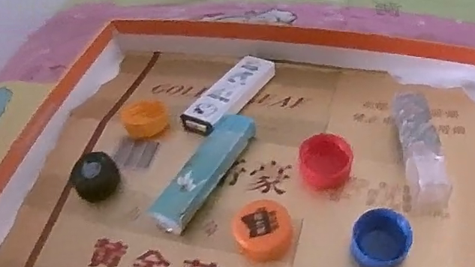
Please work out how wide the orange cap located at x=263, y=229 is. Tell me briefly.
Around 3.0cm across.
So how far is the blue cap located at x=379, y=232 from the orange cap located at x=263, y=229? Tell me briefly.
About 5.9cm.
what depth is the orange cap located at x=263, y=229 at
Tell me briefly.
Looks like 22.7cm.
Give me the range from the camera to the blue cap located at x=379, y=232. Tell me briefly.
Estimated at 23.4cm.
